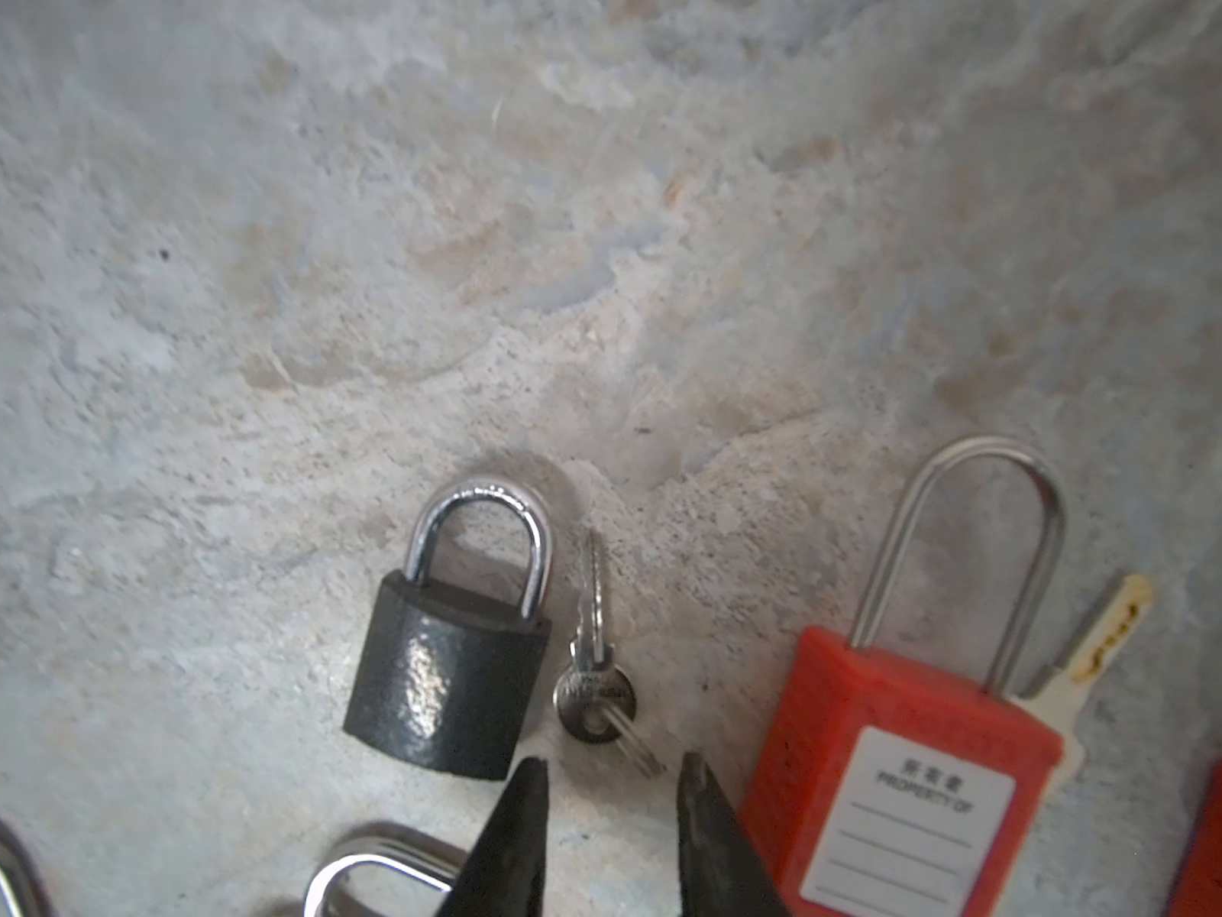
Q: Before I pick it up, is the black lock wider than 0.08m?
A) No
B) Yes
A: A) No
Q: What's the 3D distance the shackle at [970, 447] to the black lock at [450, 651]?
A) 0.45m
B) 0.22m
C) 0.95m
D) 0.10m
A: D) 0.10m
Q: Camera distance of the key at [1056, 701]?
A) 0.10m
B) 0.05m
A: A) 0.10m
Q: From the white label at [919, 807], how far is the key at [1056, 701]?
A) 0.02m
B) 0.04m
A: B) 0.04m
